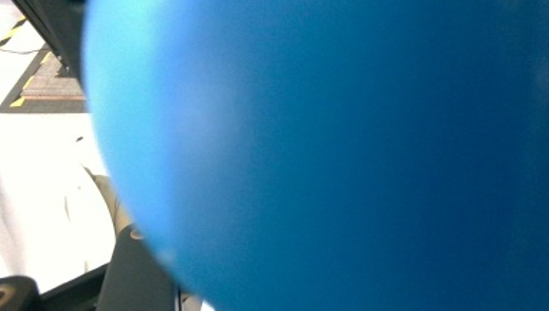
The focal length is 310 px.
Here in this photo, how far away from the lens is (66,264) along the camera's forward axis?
33.7cm

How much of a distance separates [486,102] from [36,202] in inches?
18.06

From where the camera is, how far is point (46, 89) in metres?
1.46

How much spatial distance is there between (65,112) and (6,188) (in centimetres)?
118.5

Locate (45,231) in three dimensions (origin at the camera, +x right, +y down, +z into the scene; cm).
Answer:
(-25.6, 8.5, 34.8)

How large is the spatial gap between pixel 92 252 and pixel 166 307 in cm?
36.5

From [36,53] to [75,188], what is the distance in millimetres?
1690

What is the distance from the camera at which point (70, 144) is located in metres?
1.23

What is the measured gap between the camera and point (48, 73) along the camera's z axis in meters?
1.53

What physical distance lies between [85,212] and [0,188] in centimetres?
9.6

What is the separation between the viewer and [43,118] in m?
1.35

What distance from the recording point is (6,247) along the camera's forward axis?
32.2 centimetres

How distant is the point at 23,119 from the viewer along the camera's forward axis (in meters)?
1.35

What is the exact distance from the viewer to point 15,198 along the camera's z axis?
14.38 inches

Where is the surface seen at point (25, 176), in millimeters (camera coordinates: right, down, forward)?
(-314, 27, 393)

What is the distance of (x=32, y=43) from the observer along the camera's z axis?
1.75m

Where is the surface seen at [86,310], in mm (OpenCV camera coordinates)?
(-43, 36, 72)
